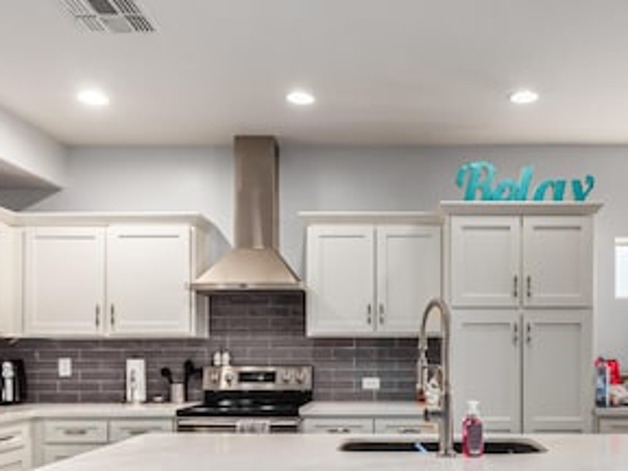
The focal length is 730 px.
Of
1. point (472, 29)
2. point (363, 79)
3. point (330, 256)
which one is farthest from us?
point (330, 256)

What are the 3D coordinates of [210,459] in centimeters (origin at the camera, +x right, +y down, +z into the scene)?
(-34, 74, 237)

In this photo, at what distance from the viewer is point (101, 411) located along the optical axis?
4699mm

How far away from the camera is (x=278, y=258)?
506 centimetres

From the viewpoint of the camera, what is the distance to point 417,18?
3.33 metres

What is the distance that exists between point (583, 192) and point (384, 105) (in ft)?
4.73

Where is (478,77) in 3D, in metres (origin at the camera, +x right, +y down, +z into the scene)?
(0.91, -0.85, 3.99)

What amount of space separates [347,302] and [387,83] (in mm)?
1549

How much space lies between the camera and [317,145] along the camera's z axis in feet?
17.9

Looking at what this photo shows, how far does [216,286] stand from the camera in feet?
16.2

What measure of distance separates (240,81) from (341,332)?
1796mm

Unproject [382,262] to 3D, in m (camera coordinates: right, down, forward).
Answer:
(0.48, 0.19, 4.97)

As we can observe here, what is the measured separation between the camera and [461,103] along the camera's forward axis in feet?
14.5

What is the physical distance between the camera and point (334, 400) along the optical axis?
521 cm

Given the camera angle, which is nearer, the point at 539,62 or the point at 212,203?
the point at 539,62

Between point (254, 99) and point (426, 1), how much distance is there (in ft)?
5.15

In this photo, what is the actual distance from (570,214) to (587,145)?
0.91 metres

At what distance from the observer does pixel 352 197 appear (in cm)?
540

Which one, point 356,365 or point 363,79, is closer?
point 363,79

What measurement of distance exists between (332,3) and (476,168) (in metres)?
1.98

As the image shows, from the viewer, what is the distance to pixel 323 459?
2.33 m

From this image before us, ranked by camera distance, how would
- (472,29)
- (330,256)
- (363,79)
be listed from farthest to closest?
(330,256) → (363,79) → (472,29)

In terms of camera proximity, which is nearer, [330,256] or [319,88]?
[319,88]
